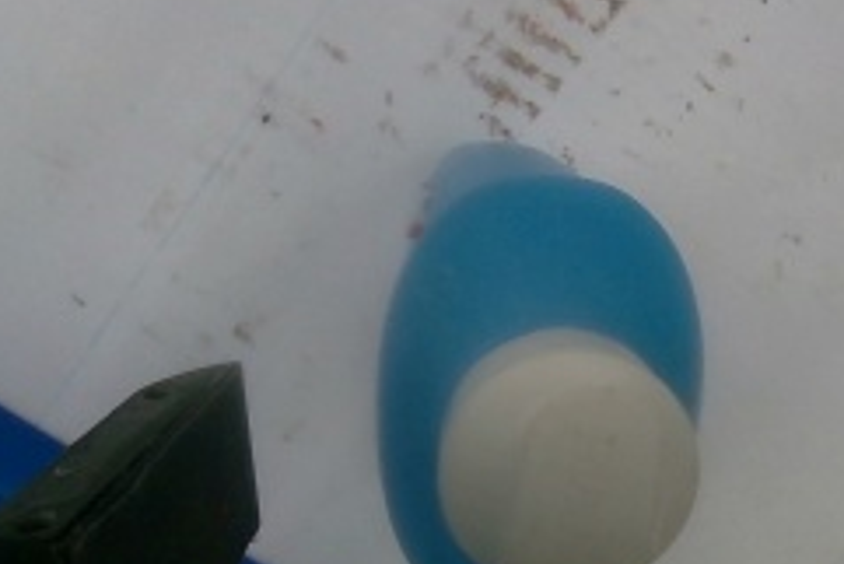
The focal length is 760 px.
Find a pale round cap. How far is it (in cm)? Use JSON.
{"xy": [565, 460], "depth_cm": 8.5}
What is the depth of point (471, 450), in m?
0.090
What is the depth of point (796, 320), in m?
0.289
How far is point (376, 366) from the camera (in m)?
0.283
